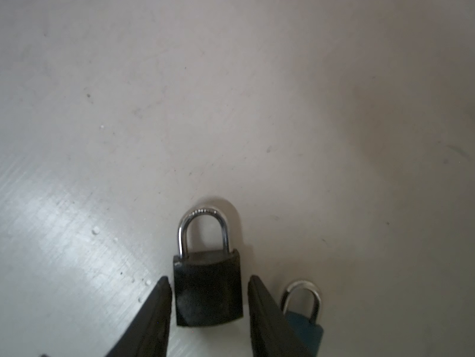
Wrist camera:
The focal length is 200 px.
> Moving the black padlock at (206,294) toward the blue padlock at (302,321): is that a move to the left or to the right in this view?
Right.
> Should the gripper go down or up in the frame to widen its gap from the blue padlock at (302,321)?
Up.
